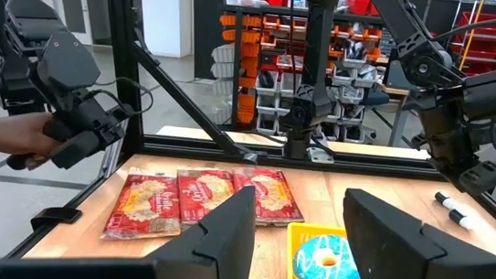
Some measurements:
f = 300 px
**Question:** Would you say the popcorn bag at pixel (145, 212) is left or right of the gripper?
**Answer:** left

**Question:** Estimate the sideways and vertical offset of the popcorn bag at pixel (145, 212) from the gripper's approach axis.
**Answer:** 19.7 centimetres to the left / 19.1 centimetres down

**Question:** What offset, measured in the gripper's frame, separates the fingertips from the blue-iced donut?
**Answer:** 4.9 centimetres to the right / 18.0 centimetres down / 16.2 centimetres forward

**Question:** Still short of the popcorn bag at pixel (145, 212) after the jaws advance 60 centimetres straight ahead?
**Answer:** nope

